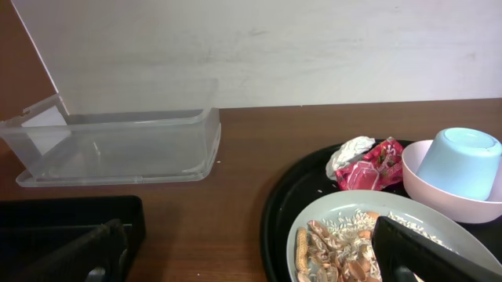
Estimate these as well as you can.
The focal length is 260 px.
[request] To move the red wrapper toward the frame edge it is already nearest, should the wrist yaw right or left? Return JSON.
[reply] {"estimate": "left"}
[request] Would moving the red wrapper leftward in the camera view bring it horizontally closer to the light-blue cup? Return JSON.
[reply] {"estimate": "no"}
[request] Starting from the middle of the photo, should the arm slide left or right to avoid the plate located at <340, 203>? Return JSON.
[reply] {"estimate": "left"}
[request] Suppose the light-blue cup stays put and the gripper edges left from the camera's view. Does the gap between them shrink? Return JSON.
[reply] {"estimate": "no"}
